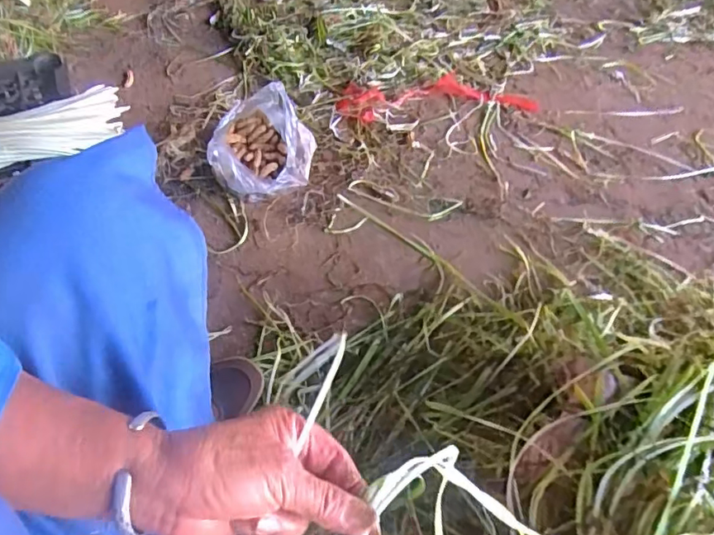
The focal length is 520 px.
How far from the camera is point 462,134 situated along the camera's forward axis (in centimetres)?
111.8

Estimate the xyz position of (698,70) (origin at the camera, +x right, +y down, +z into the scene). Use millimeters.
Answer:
(823, -495, 1390)

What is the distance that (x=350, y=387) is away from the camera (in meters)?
0.733

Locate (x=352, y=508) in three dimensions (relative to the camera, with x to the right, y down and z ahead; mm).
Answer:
(-6, 136, 321)

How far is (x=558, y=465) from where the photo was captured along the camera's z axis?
53.8cm

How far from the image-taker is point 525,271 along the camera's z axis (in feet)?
3.062

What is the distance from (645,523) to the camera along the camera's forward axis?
1.549 feet

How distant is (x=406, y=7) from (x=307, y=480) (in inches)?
55.32

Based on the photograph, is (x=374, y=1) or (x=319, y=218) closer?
(x=319, y=218)

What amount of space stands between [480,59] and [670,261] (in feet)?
2.037

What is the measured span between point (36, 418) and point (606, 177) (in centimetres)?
108.3

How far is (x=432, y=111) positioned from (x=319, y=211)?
1.283 feet

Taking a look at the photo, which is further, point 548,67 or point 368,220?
point 548,67

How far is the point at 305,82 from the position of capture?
112.5 cm

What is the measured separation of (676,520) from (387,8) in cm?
129.6

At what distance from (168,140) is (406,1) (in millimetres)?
869

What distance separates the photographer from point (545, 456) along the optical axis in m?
0.552

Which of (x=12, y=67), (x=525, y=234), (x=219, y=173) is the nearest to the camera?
(x=12, y=67)

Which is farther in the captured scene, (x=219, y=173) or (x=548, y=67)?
(x=548, y=67)

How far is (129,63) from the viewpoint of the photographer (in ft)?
3.614

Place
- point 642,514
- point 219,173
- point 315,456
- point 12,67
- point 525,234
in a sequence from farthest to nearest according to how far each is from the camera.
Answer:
1. point 525,234
2. point 219,173
3. point 12,67
4. point 642,514
5. point 315,456

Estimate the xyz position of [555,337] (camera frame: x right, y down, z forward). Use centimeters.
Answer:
(23.7, 8.1, 71.1)

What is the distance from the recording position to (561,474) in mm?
533
